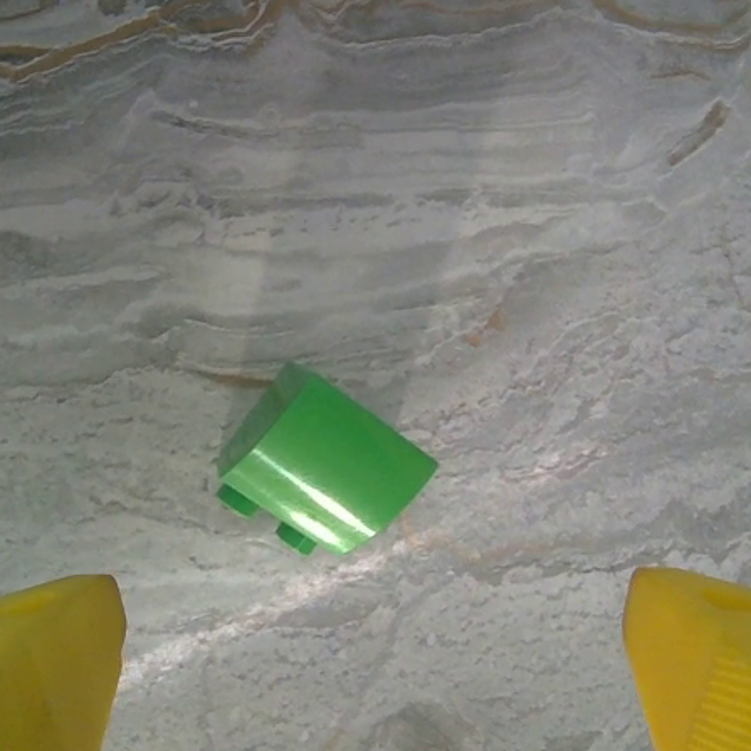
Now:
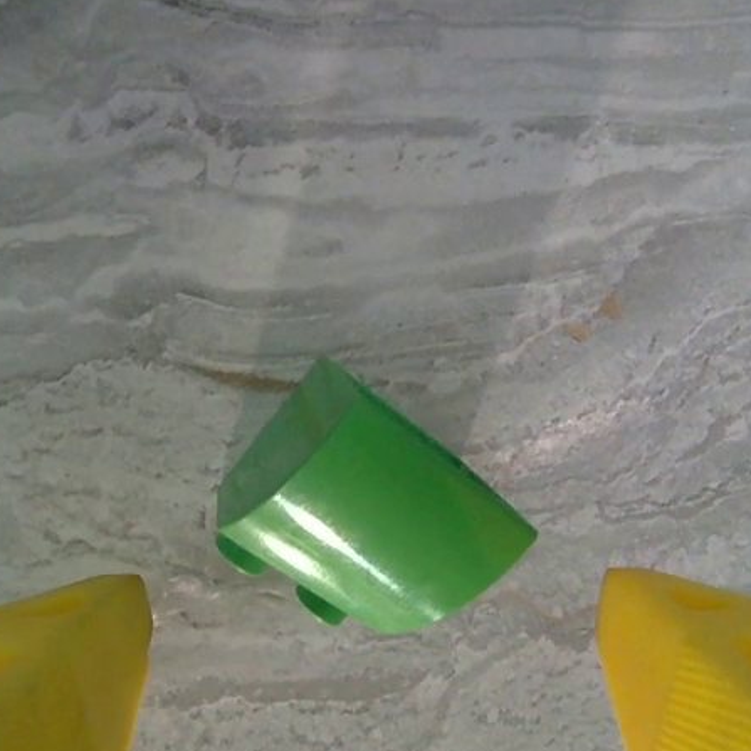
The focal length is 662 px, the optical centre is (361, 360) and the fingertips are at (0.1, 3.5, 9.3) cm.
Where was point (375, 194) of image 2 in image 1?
[322, 246]
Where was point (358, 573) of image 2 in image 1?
[316, 503]
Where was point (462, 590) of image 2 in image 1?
[391, 508]
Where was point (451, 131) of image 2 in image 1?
[373, 202]
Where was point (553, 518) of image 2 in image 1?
[466, 479]
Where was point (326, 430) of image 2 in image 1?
[289, 401]
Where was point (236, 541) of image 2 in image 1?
[231, 488]
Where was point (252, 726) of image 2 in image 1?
[246, 649]
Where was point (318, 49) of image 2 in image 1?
[279, 151]
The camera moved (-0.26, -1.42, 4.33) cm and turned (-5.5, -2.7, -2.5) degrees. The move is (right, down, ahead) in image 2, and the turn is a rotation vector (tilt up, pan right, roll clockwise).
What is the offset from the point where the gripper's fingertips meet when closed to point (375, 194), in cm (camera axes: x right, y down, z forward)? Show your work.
Match in image 1: (322, 246)
Lens distortion: small
Without the rotation = (322, 246) rotated by (5.5, 2.7, 2.5) degrees = (359, 179)
Disparity in x = 359 - 375 = -16 px
Pixels from centre = 359 - 361 = -2 px
Depth = (focal length * move right - pixels from centre * move ahead) / disparity = (662 * (-0.26) - (-2) * 4.33) / (-16) = (-172.12 - (-8.66)) / (-16) = -163.46 / (-16) = 10.2 cm
Right of the camera = (x - centre x) * depth / focal length = (375 - 361) * 10.2 / 662 = 0.2 cm
Down from the camera = (y - centre y) * depth / focal length = (194 - 360) * 10.2 / 662 = -2.6 cm
Offset = (right, down, depth) - fingertips = (0.2, -2.6, 10.2) - (0.1, 3.5, 9.3) = (0.1, -6.1, 0.9) cm
Between the fingers? no
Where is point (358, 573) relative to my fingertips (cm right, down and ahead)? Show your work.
Match in image 1: (316, 503)
Lens distortion: small
Without the rotation = (316, 503) rotated by (5.5, 2.7, 2.5) degrees = (343, 436)
Disparity in y = 436 - 573 = -137 px
Pixels from centre = 436 - 360 = 76 px
Depth = (focal length * move down - pixels from centre * move ahead) / disparity = (662 * (-1.42) - 76 * 4.33) / (-137) = (-940.04 - 329.08) / (-137) = -1269.12 / (-137) = 9.3 cm
Right of the camera = (x - centre x) * depth / focal length = (358 - 361) * 9.3 / 662 = 0.0 cm
Down from the camera = (y - centre y) * depth / focal length = (573 - 360) * 9.3 / 662 = 3.0 cm
Offset = (right, down, depth) - fingertips = (0.0, 3.0, 9.3) - (0.1, 3.5, 9.3) = (-0.1, -0.5, 0.0) cm
Between the fingers? yes
